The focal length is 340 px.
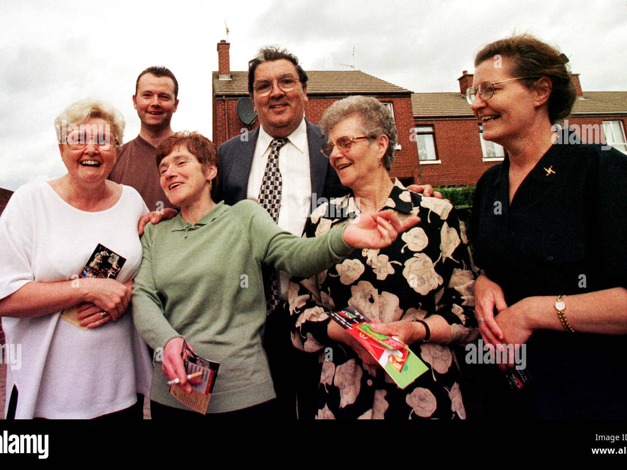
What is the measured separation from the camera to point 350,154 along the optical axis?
1.85 m

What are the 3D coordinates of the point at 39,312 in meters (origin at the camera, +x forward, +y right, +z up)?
(1.73, -1.33, -0.38)

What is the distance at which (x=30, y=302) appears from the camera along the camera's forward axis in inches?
66.7

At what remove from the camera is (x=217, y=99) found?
51.2ft

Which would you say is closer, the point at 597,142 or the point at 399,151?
the point at 597,142

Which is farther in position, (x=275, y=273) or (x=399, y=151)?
(x=399, y=151)

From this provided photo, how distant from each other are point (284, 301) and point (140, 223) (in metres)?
0.99

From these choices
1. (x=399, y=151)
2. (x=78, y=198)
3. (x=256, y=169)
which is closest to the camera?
(x=78, y=198)

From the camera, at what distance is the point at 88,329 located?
1.81 meters

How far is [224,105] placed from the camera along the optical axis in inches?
610

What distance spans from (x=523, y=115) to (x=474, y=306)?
3.08 feet

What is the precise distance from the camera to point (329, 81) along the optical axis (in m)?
17.7

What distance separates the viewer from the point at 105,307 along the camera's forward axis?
5.82 feet

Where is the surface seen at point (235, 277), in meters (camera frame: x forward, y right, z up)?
(1.80, -0.40, -0.22)

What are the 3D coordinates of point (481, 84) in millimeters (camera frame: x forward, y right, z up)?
(1623, 822, 733)

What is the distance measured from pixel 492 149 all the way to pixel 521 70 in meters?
19.2

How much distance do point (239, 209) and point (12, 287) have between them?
111 cm

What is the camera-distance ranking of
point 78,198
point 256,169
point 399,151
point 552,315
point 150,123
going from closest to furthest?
point 552,315 < point 78,198 < point 256,169 < point 150,123 < point 399,151

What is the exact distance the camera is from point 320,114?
15282 mm

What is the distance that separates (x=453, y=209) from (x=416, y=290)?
522 millimetres

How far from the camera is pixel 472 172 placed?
17.8 m

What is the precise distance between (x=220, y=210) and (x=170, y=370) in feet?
2.96
